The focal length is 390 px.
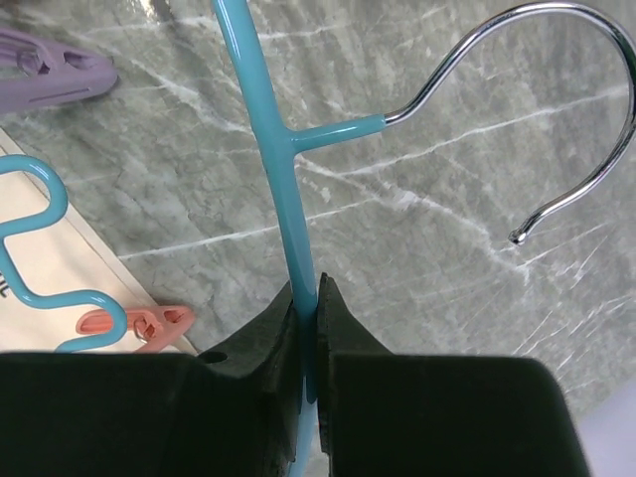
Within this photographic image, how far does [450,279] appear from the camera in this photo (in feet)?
0.954

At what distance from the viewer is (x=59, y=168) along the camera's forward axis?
177mm

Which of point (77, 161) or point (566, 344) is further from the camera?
point (566, 344)

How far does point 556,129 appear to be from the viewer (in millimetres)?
278

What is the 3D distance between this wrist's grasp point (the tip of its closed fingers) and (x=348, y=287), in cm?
11.3

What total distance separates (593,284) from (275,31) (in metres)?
0.354

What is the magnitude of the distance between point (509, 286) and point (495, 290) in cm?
1.4

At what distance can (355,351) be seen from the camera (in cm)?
7.9

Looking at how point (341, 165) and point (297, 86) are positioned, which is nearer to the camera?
point (297, 86)

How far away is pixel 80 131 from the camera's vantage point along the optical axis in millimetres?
176

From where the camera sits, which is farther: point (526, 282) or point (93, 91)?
point (526, 282)

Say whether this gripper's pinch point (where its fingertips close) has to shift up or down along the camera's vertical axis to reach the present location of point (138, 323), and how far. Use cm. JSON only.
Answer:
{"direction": "down", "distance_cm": 2.8}

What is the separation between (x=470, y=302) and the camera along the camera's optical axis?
0.307 metres

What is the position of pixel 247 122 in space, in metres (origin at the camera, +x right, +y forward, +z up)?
(-0.040, 0.201, 0.059)

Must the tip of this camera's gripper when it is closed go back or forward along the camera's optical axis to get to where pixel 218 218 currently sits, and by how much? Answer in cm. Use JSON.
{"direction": "forward", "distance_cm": 6.3}

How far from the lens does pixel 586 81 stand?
27.3 cm

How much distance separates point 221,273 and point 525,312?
0.263m

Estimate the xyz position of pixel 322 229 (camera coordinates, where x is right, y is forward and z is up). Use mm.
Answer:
(-2, 237, 4)

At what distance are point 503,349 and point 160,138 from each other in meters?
0.320

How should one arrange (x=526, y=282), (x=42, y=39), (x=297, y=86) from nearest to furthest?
(x=42, y=39), (x=297, y=86), (x=526, y=282)

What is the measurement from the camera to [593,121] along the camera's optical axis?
289 mm

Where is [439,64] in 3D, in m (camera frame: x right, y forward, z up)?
(0.067, 0.228, 0.101)

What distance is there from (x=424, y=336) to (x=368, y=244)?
0.326 feet

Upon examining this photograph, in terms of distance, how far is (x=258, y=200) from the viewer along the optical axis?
0.712 ft

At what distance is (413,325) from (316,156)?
15.1 cm

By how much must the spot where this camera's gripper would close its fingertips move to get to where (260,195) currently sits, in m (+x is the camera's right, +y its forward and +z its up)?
(-0.030, 0.067, 0.041)

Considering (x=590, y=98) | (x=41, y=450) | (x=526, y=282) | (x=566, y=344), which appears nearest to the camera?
(x=41, y=450)
